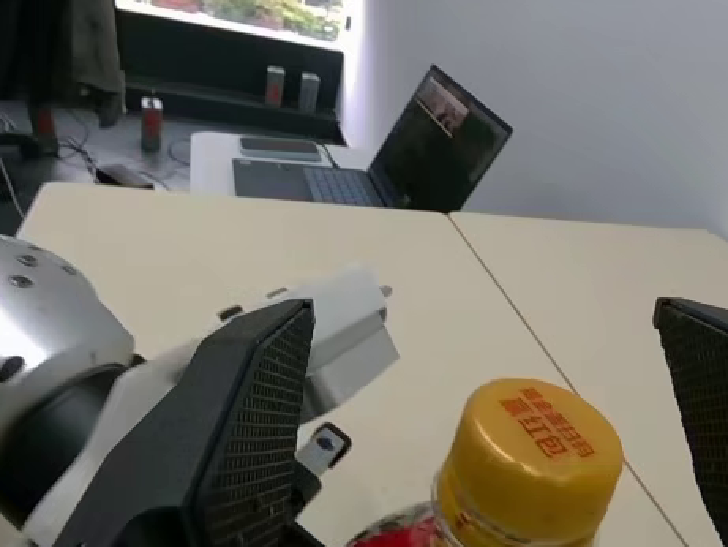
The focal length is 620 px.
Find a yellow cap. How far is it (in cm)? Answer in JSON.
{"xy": [529, 476], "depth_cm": 9.9}
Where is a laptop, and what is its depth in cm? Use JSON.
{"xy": [466, 133], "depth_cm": 86.5}
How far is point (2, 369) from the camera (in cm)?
16.0
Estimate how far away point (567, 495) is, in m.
0.099
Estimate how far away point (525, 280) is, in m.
0.565
